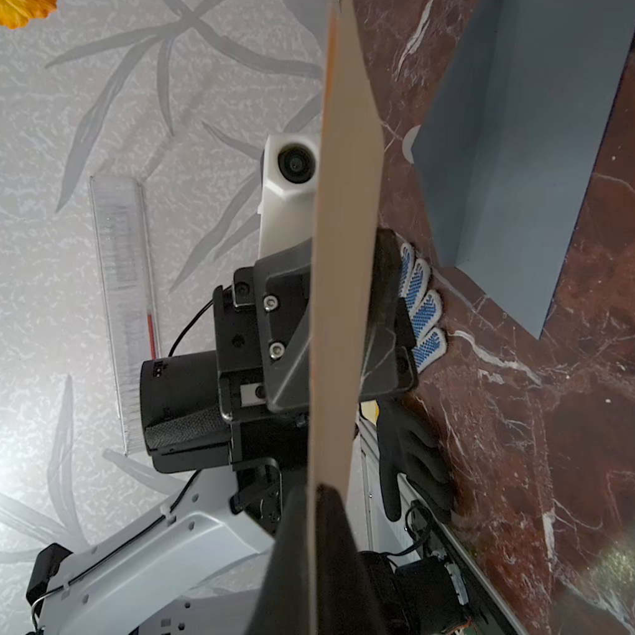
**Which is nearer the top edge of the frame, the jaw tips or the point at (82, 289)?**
the point at (82, 289)

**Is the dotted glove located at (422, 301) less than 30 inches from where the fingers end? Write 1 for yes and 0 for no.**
1

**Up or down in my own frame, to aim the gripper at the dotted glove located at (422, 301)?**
down

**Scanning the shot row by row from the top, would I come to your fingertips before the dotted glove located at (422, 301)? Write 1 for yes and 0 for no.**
0

